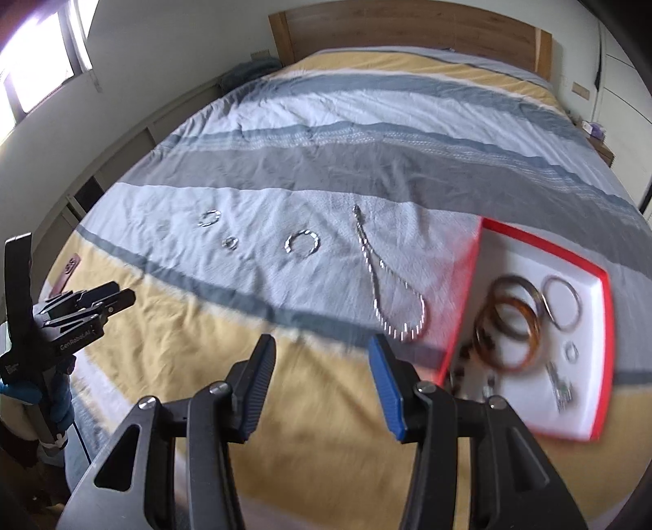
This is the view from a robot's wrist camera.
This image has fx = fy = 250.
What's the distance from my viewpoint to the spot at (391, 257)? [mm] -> 268 millimetres
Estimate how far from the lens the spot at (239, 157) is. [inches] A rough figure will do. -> 19 inches
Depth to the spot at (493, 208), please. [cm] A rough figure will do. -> 28 centimetres
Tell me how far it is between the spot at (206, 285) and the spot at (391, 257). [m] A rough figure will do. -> 0.22 metres
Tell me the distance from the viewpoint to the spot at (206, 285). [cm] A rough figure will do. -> 29 centimetres
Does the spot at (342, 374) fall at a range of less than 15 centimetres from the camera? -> No
